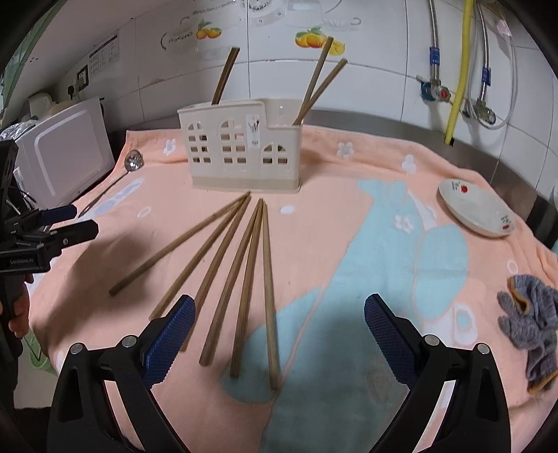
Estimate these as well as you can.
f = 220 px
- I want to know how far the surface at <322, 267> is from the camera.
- 22.0 centimetres
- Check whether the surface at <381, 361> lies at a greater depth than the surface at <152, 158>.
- no
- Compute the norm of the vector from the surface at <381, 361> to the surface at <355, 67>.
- 47.7 centimetres
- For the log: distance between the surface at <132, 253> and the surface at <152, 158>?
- 35.9 centimetres
